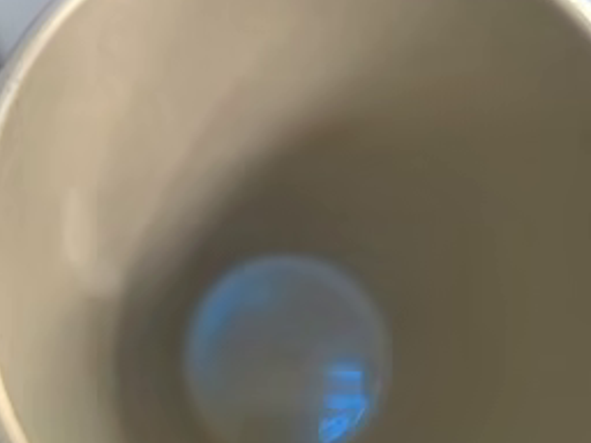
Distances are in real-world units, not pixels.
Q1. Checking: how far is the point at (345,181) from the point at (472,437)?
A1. 0.045 m.

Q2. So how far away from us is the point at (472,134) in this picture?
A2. 0.105 m.

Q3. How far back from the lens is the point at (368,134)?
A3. 0.117 m.

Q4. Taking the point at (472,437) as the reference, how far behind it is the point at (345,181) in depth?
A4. 0.020 m.

